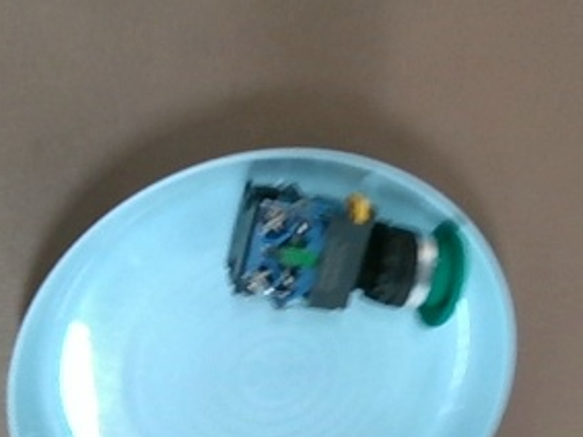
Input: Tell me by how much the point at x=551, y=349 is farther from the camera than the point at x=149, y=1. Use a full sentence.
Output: How much farther the point at x=551, y=349 is than the point at x=149, y=1 from the camera: 7.8 cm.
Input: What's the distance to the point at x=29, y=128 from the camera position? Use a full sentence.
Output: Along the camera's viewing axis, the point at x=29, y=128 is 26.4 cm out.
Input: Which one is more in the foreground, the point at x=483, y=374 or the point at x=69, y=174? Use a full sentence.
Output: In the comparison between the point at x=483, y=374 and the point at x=69, y=174, the closer to the camera is the point at x=69, y=174.
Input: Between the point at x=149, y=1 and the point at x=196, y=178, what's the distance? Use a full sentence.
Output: The estimated distance from the point at x=196, y=178 to the point at x=149, y=1 is 5.6 cm.
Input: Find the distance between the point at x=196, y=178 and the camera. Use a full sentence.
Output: The range from the camera to the point at x=196, y=178 is 27.1 cm.
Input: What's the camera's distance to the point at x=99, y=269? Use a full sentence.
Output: Looking through the camera, the point at x=99, y=269 is about 27.8 cm away.
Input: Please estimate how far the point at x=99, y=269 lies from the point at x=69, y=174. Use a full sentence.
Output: The distance from the point at x=99, y=269 to the point at x=69, y=174 is 3.3 cm.
